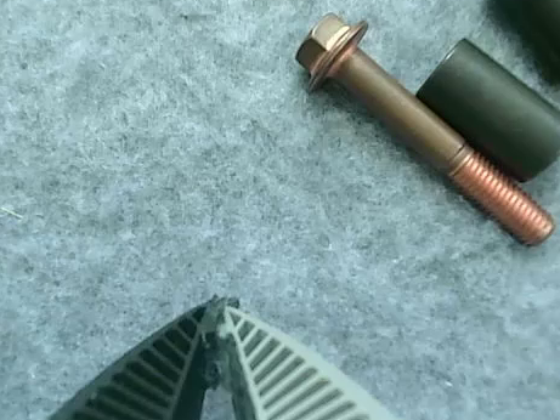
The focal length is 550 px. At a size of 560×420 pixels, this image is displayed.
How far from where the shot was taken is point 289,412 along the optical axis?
0.302ft

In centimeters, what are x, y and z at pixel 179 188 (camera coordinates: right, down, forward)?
(-2.6, -0.5, 13.9)

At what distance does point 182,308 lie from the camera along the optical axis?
5.29 inches

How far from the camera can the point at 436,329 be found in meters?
0.135

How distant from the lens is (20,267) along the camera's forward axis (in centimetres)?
13.6

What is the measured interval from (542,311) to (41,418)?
12.5 cm

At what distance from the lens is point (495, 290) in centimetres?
13.6

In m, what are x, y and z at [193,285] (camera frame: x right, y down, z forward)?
(-0.022, 0.019, 0.135)

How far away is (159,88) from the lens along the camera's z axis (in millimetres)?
143

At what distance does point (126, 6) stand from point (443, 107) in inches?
3.37

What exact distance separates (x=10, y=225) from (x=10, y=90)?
1.41 inches

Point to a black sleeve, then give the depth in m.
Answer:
[496, 108], 0.129 m

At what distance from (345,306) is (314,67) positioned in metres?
0.059

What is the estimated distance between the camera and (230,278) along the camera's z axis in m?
0.136

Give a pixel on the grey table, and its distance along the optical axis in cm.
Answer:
(45, 125), 14.1 cm

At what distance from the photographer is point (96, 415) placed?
0.089 m
